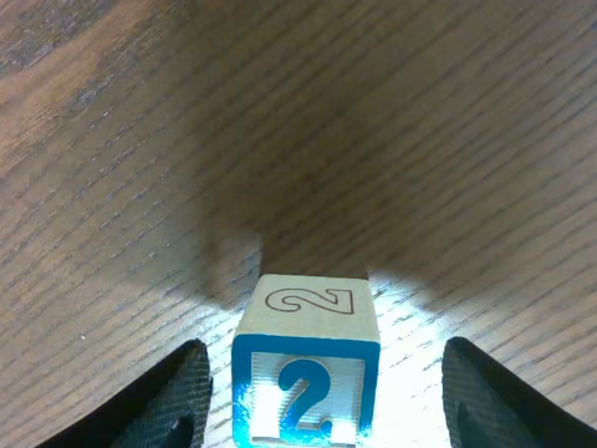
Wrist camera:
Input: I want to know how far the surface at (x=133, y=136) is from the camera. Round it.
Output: 10 cm.
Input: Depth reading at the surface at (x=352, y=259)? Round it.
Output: 11 cm.
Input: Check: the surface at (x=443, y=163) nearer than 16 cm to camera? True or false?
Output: True.
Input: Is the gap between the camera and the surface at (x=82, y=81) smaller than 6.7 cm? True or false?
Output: False.
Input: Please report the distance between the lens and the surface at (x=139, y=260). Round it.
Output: 11 cm.
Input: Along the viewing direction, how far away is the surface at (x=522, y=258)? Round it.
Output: 10 cm.
